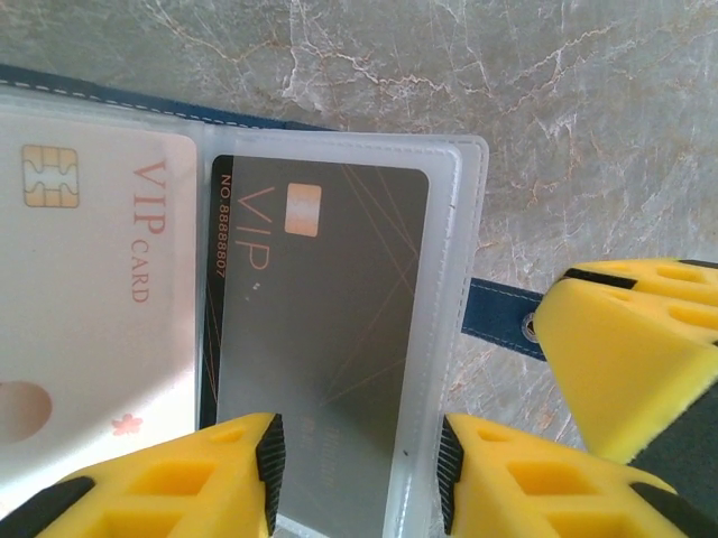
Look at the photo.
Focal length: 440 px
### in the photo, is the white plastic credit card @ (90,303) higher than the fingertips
yes

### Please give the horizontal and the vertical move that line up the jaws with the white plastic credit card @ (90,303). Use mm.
left: 56, up: 26

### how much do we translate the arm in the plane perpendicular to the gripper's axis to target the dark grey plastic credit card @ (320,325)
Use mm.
left: 9, up: 19

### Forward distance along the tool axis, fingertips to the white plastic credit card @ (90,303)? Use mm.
9

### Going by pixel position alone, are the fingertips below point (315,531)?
no

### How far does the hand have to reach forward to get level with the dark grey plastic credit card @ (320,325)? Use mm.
13

